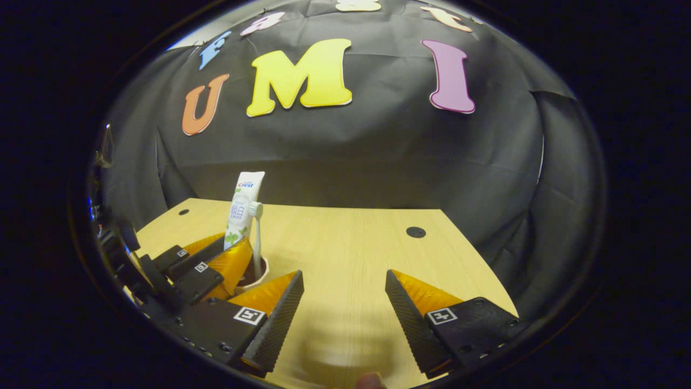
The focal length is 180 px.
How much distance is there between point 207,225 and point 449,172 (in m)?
0.762

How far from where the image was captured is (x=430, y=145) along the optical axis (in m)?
0.429

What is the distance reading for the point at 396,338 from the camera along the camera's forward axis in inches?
6.10

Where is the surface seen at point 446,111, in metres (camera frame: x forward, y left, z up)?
(0.364, -0.290, 0.321)

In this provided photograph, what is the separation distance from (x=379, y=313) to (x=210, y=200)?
2.639 feet

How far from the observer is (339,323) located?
18.4cm

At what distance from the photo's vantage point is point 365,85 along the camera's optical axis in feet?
1.184

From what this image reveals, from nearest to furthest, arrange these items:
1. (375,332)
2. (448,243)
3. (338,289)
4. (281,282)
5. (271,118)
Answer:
(281,282) → (375,332) → (338,289) → (448,243) → (271,118)

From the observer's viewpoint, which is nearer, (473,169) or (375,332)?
(375,332)

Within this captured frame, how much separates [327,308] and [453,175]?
0.521m

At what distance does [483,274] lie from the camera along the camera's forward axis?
0.761 feet

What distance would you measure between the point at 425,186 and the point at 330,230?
32.1 centimetres

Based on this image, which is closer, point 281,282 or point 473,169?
point 281,282

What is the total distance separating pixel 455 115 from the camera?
1.201 ft

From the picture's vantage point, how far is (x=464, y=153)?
1.384ft

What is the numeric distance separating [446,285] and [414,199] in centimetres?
34.9

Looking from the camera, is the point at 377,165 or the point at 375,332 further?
the point at 377,165

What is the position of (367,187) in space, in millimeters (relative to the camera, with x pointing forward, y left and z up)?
(516, -73, 80)

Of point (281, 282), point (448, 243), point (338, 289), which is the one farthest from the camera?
point (448, 243)

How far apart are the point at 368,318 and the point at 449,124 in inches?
21.73

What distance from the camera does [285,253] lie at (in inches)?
12.93

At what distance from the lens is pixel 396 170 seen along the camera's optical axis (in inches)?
18.87

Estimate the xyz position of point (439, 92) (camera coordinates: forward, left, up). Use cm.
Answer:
(33.8, -27.0, 37.9)
